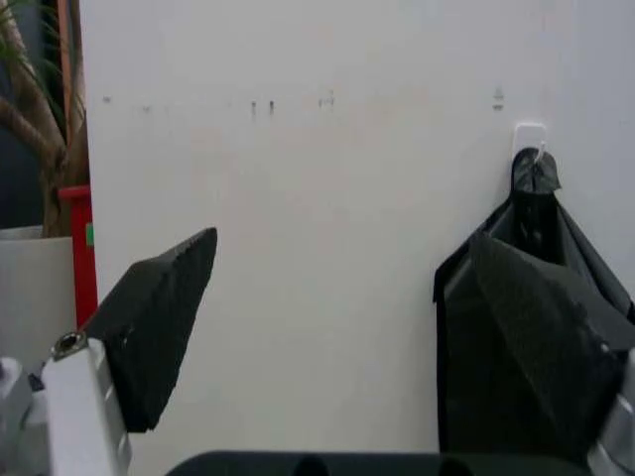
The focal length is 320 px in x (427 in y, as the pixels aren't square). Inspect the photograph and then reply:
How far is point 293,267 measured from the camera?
0.57m

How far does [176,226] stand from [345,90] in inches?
13.64

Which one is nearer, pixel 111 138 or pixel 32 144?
pixel 111 138

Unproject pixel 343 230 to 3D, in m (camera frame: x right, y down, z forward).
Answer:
(0.049, -0.013, 0.557)

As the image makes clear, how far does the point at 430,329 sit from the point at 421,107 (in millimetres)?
284

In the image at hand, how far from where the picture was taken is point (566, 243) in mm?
486

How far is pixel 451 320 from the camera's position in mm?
523

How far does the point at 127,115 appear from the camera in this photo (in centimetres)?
56.6

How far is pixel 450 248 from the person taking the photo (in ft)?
1.80

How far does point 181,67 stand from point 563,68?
63.4 cm

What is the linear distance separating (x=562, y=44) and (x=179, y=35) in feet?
2.08

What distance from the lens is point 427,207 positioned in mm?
545

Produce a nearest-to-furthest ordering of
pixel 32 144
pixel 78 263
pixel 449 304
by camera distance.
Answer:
pixel 449 304
pixel 78 263
pixel 32 144

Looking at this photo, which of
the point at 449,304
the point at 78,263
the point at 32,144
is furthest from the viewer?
the point at 32,144

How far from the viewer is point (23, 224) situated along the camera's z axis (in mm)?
1040

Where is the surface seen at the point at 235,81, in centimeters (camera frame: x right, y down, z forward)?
(-13.7, -20.5, 55.1)

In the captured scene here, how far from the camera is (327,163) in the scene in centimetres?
55.0

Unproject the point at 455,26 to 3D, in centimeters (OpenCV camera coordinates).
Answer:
(23.0, -26.3, 52.2)

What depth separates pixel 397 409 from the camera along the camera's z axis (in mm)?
573

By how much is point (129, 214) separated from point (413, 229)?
1.653 ft

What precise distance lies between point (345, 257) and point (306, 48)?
0.898 feet

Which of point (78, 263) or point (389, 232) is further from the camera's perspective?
point (78, 263)

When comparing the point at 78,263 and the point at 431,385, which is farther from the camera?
the point at 78,263
